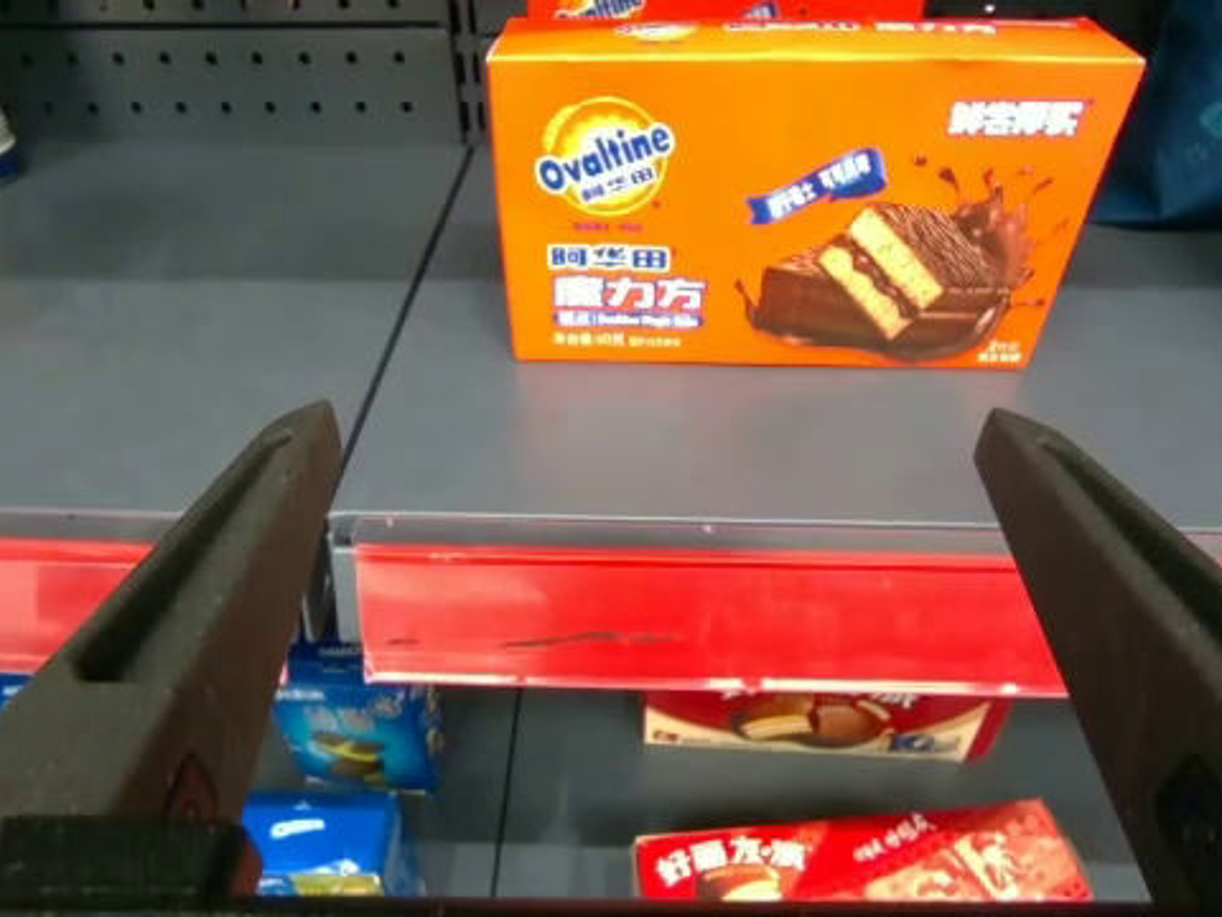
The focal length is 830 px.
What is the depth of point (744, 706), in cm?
61.4
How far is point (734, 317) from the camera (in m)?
0.280
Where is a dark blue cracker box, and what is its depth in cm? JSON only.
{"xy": [362, 727], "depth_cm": 56.7}
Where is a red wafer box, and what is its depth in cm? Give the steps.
Position in the image: (991, 852)
Endpoints: (635, 850), (1073, 850)
Apparent size = 1073 − 635 = 438 px
True size ≈ 25.2 cm
Depth = focal length × true size ÷ apparent size = 830 × 25.2 ÷ 438 = 47.8 cm
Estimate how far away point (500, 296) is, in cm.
33.2
